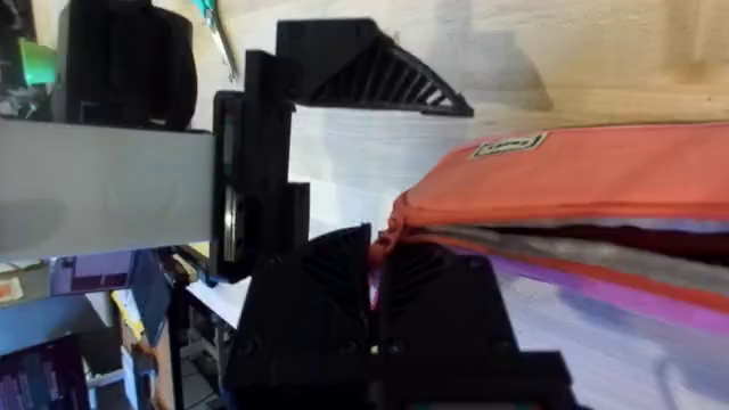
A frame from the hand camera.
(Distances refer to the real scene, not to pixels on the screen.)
point <376, 88> → point <303, 377> length: 5.8 in
viewer distance to point <303, 377>: 3.9 in
point <374, 199> or point <534, 285> nearer camera: Point <534, 285>
point <376, 88> observed depth: 8.1 in
camera proximity point <93, 232> vs point <575, 132>: Point <93, 232>
true distance point <563, 136> to point <93, 232>: 9.0 in
estimated depth of point <563, 136>: 8.6 in
